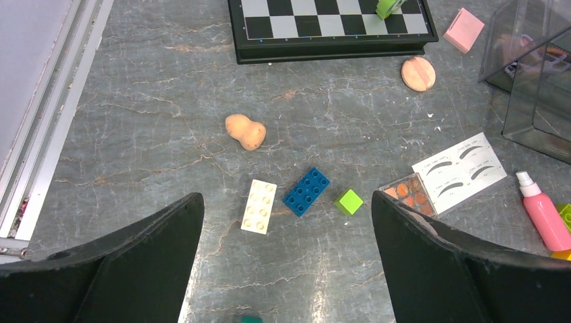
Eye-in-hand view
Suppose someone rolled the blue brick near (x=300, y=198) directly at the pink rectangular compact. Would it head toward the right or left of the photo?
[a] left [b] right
b
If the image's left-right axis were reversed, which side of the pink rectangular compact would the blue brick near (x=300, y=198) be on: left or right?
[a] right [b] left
a
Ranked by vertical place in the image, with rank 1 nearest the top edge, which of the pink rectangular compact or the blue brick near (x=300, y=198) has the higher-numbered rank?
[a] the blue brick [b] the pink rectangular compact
a
